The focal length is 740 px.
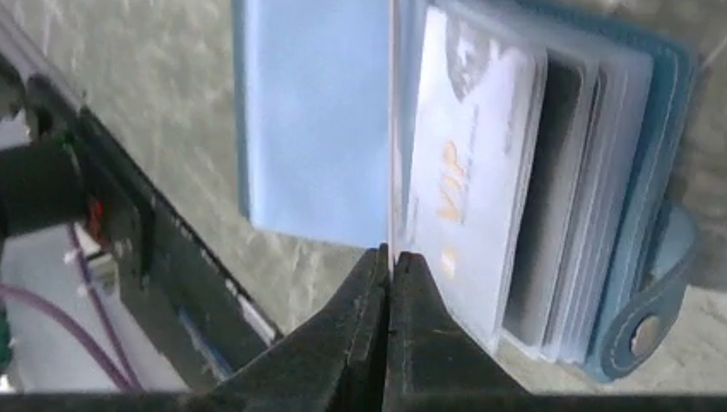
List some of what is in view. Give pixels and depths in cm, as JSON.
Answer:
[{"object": "dark card", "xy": [556, 176], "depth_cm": 18.8}, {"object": "holder", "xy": [317, 91], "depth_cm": 24.5}]

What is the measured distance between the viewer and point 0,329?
0.965m

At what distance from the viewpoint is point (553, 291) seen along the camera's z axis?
0.203 m

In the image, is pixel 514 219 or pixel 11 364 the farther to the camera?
pixel 11 364

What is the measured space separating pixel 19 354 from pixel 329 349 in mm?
989

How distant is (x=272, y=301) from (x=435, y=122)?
0.616ft

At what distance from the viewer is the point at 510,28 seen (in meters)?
0.190

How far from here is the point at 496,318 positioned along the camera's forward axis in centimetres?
21.4

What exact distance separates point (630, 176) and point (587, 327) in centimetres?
4.8

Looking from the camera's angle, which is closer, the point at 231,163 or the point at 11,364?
the point at 231,163

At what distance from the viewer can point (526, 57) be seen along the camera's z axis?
18.1cm

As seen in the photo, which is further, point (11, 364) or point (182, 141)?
point (11, 364)

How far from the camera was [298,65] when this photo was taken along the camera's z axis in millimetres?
242

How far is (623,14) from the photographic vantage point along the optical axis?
185 millimetres

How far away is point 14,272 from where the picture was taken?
774mm

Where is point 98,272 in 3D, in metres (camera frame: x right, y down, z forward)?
(-0.206, 0.051, 0.601)

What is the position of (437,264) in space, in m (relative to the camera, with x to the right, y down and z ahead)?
(0.024, 0.019, 0.240)

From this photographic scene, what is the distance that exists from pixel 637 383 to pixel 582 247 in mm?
51
